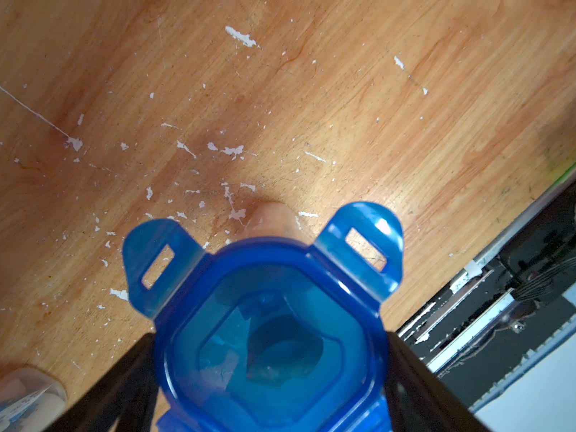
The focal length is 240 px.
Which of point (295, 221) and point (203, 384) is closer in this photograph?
point (203, 384)

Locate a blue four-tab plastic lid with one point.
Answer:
(297, 276)

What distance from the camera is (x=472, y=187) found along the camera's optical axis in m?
0.24

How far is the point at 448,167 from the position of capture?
0.23 m

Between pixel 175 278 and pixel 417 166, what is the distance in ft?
0.74

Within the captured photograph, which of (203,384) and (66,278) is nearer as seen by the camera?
(203,384)

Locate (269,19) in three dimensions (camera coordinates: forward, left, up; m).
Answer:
(0.201, 0.016, 0.156)

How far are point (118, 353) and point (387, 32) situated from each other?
15.19 inches

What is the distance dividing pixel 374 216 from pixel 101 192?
24.4cm

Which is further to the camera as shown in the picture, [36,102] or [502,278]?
[502,278]

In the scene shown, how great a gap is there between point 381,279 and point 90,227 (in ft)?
0.85

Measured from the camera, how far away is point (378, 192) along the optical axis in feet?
0.77

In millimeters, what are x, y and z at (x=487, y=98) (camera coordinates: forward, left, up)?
(225, -177, 99)

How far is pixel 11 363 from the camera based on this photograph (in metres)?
0.24

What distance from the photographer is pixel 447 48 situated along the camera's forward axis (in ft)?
0.70

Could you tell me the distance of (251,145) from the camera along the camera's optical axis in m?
0.22

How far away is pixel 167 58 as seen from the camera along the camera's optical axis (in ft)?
0.66

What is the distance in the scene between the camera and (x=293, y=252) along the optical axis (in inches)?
3.04
